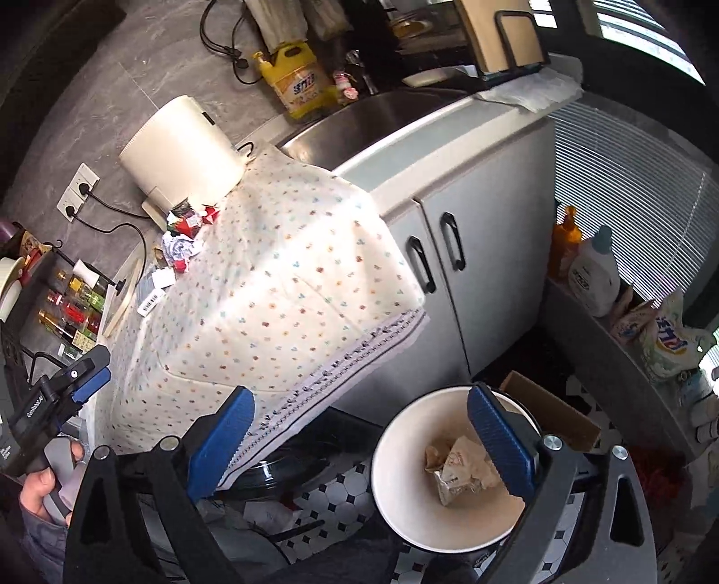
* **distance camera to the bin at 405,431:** 391 millimeters.
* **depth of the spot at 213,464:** 69 millimeters.
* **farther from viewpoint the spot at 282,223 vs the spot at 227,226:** The spot at 227,226.
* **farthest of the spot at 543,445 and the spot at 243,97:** The spot at 243,97.
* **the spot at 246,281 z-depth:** 278 millimeters.
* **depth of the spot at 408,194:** 292 millimeters.
